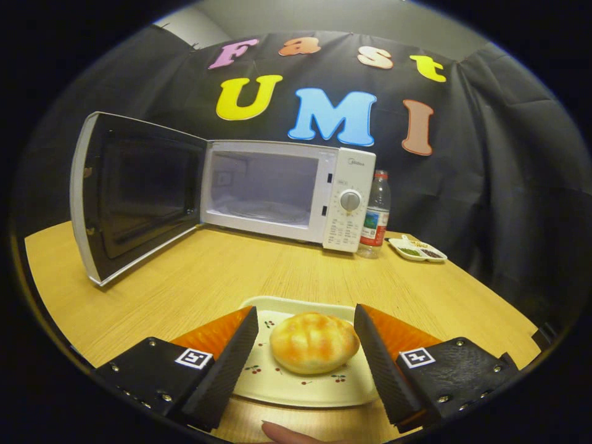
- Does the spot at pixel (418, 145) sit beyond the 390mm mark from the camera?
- Yep
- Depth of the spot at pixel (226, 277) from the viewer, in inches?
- 11.3in
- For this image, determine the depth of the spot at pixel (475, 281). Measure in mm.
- 315mm
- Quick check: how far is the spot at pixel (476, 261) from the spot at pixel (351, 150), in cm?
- 76.2cm
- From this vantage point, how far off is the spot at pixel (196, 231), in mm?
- 466mm
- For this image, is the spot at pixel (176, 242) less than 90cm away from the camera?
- Yep
